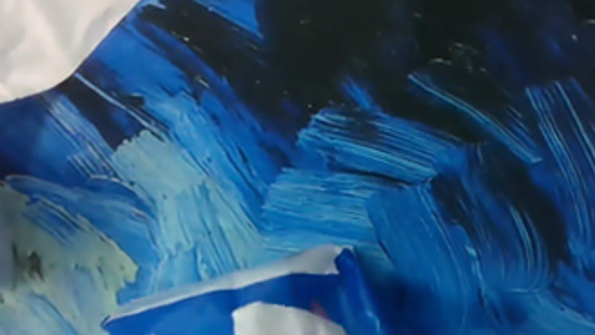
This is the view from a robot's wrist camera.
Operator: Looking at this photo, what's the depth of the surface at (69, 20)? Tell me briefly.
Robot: In camera coordinates, the surface at (69, 20) has a depth of 349 mm.
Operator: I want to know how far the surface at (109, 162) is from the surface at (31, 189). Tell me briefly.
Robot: The distance of the surface at (109, 162) from the surface at (31, 189) is about 33 mm.
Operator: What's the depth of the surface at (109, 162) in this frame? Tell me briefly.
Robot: Looking through the camera, the surface at (109, 162) is about 343 mm away.
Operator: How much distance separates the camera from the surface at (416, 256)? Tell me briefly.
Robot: The z-distance from the camera to the surface at (416, 256) is 331 mm.
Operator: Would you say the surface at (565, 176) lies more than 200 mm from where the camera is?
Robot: yes
